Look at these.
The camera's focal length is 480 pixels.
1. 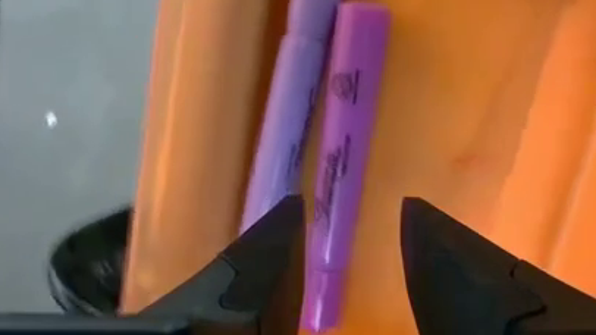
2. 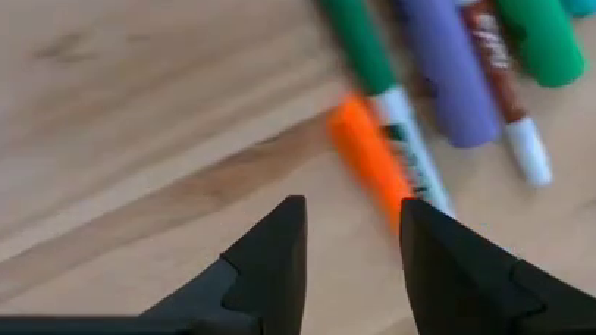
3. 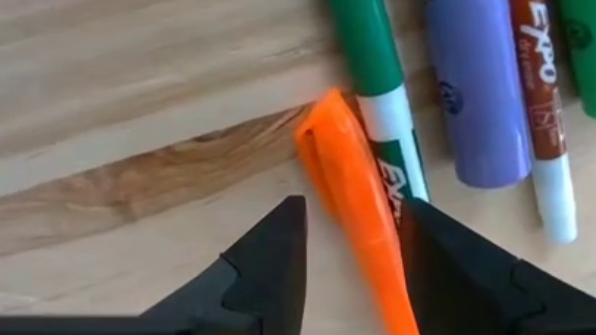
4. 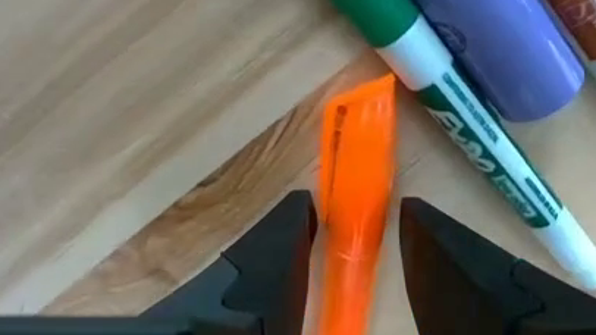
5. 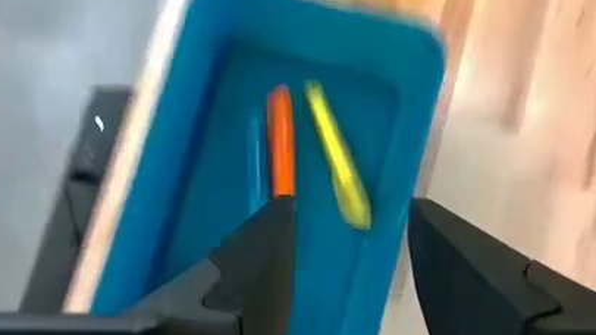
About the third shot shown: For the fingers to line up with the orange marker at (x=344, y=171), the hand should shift 0.004 m left.
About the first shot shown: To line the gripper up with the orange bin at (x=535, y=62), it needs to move 0.062 m right.
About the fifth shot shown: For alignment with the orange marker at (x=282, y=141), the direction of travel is left.
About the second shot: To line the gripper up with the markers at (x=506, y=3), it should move 0.056 m right and 0.044 m up.
